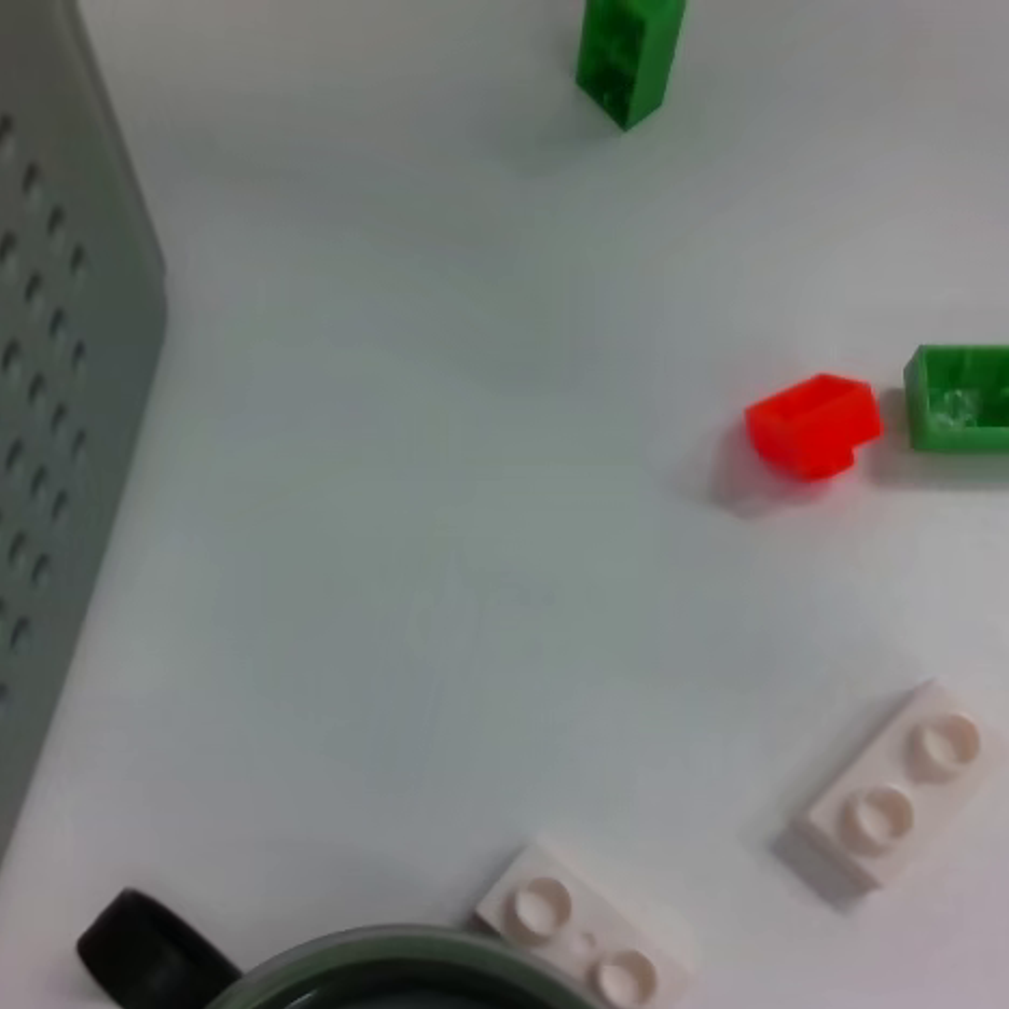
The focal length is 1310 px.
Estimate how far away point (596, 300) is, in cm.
24.2
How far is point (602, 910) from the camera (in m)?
0.208
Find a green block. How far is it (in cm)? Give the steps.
Pixel: (628, 33)
Opposite edges: (581, 52), (670, 67)
Apparent size = sqrt((670 - 581)^2 + (67 - 52)^2) = 90 px
Physical size ≈ 1.7 cm
Distance from the camera = focal length * physical size / apparent size = 1310 * 1.7 / 90 = 24.7 cm
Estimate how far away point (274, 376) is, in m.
0.243
